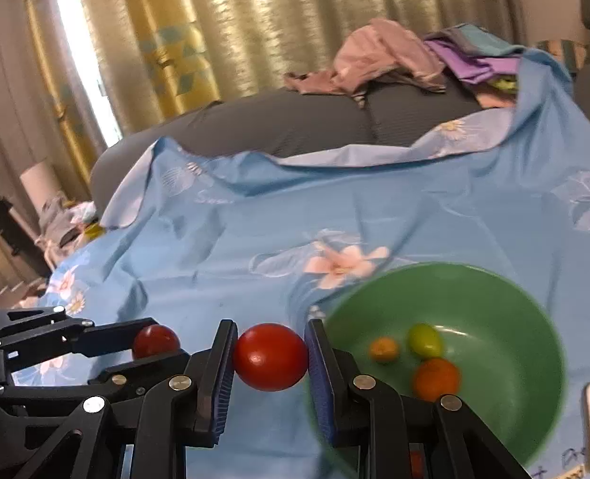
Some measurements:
farther from camera (the spot at pixel [511, 358] vs the spot at pixel [59, 244]):
the spot at pixel [59, 244]
the spot at pixel [500, 115] or the spot at pixel [514, 298] nearer camera:
the spot at pixel [514, 298]
distance from camera to the green bowl near [510, 287]:
8 inches
deeper object, the spot at pixel [489, 293] vs the spot at pixel [175, 268]:
the spot at pixel [175, 268]
